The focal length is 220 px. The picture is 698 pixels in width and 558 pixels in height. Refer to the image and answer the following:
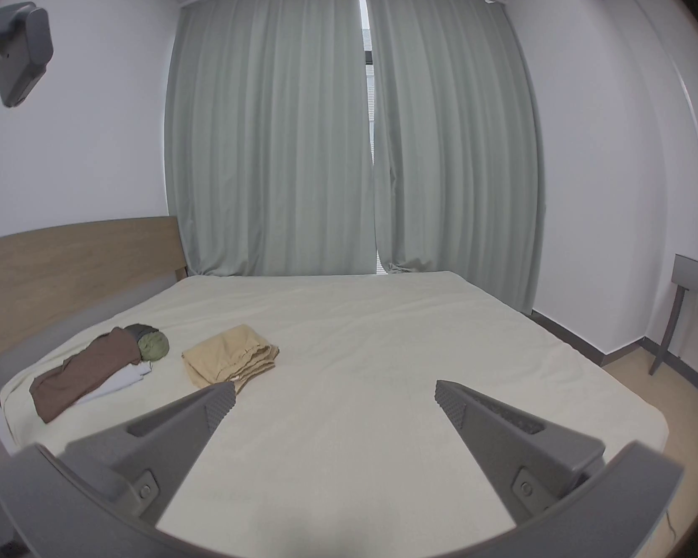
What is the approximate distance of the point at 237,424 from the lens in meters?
0.357

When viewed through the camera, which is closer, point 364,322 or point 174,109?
point 364,322

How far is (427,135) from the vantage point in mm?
1211

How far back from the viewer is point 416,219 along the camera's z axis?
138.9 centimetres

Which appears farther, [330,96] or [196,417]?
[330,96]

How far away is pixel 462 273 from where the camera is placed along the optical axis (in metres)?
1.536

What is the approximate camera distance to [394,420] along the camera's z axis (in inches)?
14.97

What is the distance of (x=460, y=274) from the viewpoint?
60.58 inches

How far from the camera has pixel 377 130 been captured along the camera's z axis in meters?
1.221

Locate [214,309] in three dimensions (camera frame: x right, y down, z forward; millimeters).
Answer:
(-610, 144, 880)

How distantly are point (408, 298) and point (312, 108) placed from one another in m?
1.316

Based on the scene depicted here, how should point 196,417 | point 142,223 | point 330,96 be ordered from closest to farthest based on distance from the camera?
point 196,417 < point 142,223 < point 330,96

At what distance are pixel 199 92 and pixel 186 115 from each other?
0.196 meters

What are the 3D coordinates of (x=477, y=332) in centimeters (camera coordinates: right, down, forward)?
(45.7, 19.0, 69.9)

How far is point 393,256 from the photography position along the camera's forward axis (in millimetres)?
1508

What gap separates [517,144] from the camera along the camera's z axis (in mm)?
1199

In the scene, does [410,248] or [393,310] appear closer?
[393,310]

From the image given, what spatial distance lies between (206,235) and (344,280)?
3.507ft

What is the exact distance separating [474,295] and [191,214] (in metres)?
1.933

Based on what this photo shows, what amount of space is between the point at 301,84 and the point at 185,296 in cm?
150.9

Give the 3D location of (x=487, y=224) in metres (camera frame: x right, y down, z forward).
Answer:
(0.997, -0.384, 1.386)

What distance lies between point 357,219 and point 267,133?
84.6 cm

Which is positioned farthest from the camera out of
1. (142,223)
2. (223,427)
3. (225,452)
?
(142,223)
